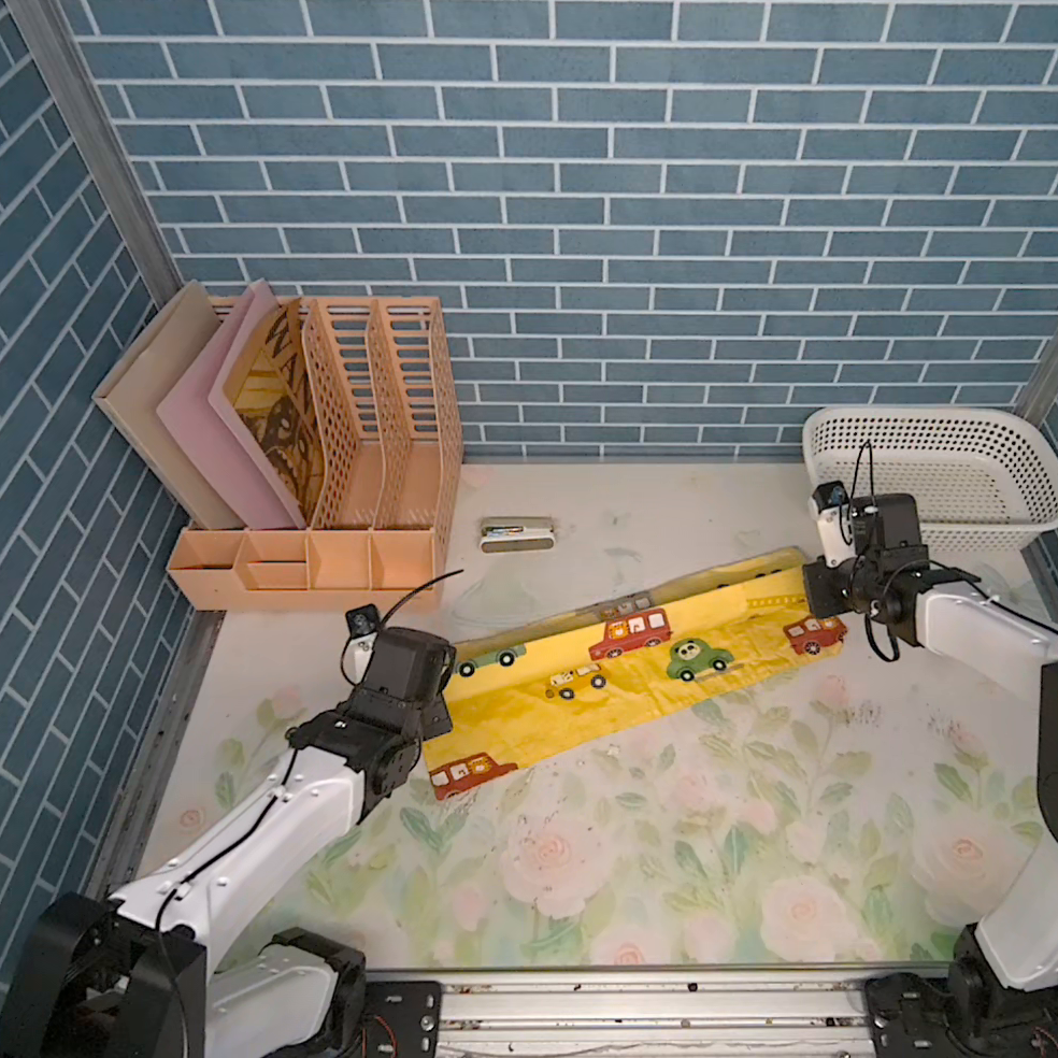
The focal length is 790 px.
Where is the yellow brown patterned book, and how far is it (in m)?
(277, 389), 1.023 m
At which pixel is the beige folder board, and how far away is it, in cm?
(138, 388), 90.2 cm
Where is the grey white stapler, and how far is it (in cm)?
(495, 534), 111.2 cm
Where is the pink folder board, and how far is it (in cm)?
(189, 412), 90.5 cm
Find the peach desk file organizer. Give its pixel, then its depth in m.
(370, 532), 1.023 m
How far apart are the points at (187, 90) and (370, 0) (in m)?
0.229
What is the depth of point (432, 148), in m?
0.903
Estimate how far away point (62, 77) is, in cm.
81.2
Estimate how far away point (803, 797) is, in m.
0.898
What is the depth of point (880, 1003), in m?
0.757
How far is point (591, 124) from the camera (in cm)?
87.6
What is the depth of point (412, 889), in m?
0.833
